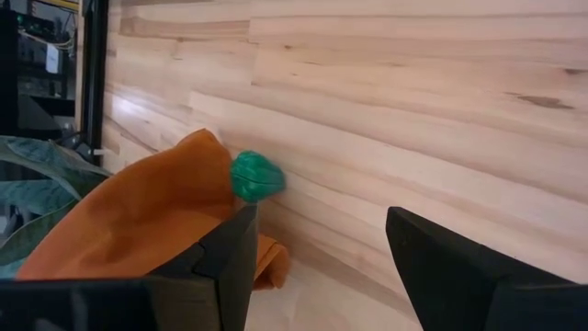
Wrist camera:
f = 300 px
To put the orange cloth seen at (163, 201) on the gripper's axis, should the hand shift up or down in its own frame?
Down.
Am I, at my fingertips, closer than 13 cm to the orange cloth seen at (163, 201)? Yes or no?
No.
